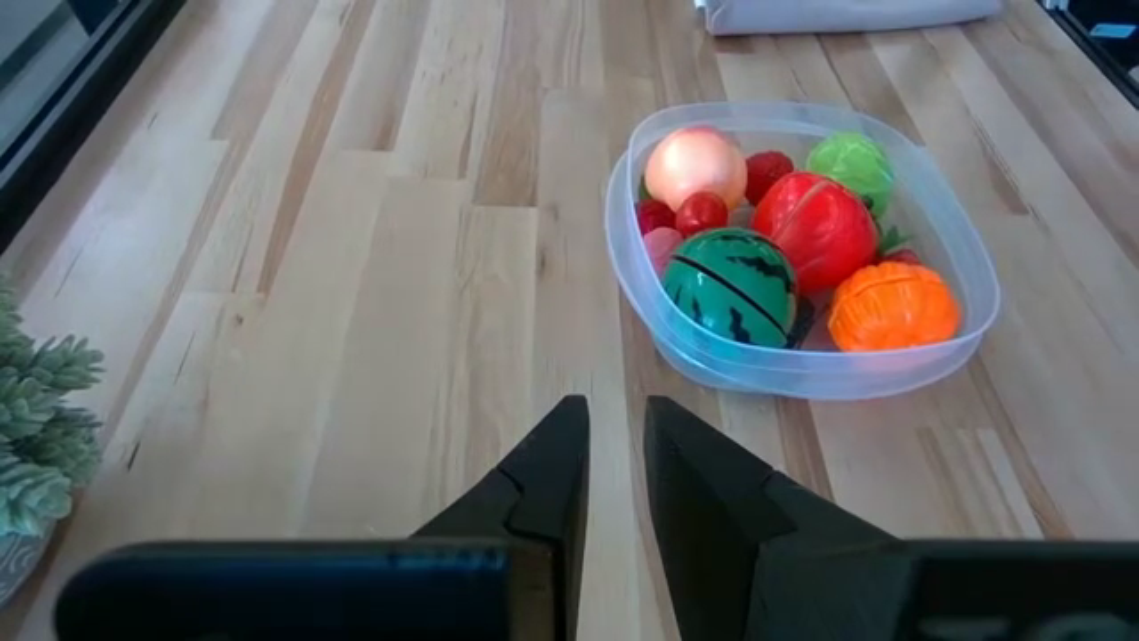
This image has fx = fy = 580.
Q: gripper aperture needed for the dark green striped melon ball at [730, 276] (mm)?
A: My estimate is 57 mm.
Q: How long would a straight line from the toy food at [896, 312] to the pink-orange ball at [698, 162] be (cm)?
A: Approximately 11.5 cm.
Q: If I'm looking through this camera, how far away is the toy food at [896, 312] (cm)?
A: 23.9 cm from the camera.
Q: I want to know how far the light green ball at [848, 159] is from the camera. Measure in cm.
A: I'd estimate 29.3 cm.
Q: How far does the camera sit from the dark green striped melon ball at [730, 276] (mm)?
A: 241 mm, roughly.
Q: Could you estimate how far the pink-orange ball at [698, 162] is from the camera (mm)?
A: The camera is 287 mm from the pink-orange ball at [698, 162].
